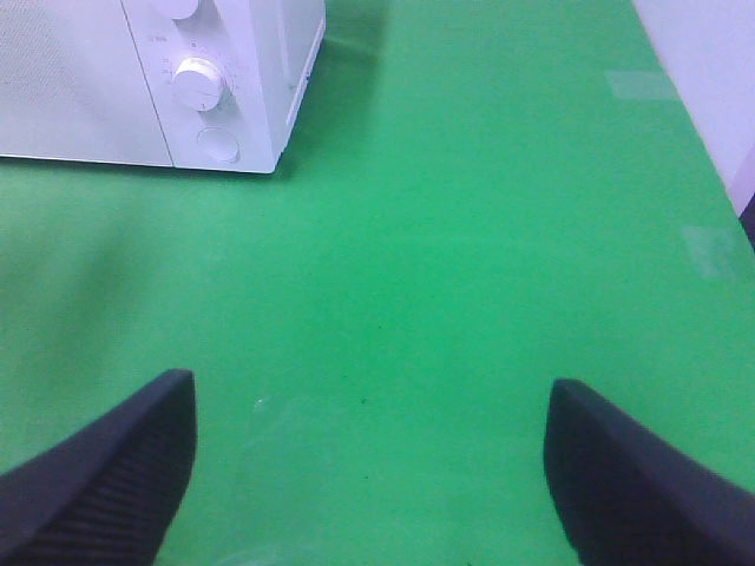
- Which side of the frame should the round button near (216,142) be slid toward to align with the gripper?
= right
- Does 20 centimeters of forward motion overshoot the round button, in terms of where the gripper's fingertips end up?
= no
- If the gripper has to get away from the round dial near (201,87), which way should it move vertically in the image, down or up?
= down
